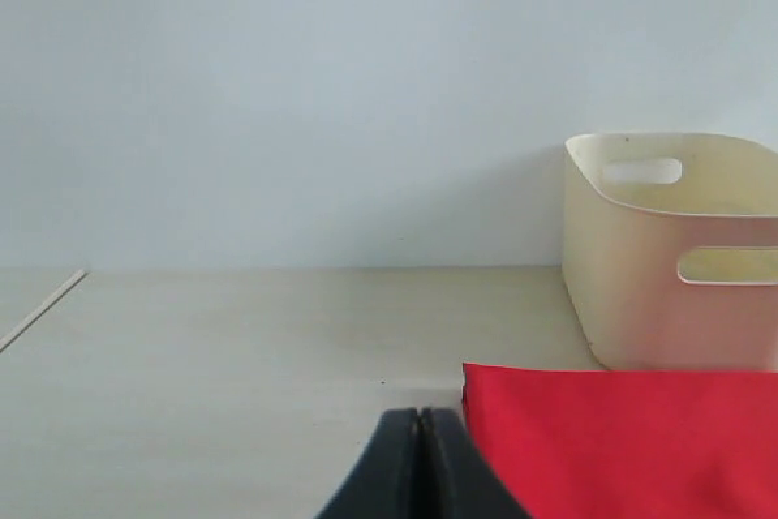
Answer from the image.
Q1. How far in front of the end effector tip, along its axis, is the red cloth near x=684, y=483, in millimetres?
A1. 224 mm along the approach axis.

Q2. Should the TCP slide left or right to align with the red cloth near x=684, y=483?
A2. For the red cloth near x=684, y=483, it's right.

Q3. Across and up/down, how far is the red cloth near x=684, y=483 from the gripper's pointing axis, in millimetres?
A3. The gripper should go 162 mm right and 178 mm down.

